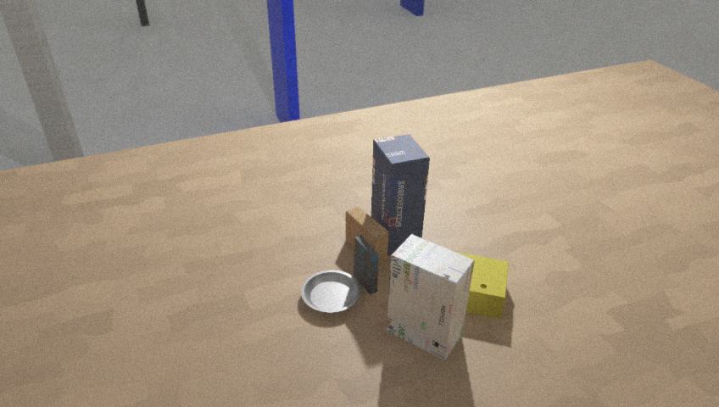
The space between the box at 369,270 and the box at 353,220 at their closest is 19 millimetres.
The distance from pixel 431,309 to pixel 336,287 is 141 millimetres.
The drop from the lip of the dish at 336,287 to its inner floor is 8 millimetres.
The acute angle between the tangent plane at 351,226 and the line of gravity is 0°.
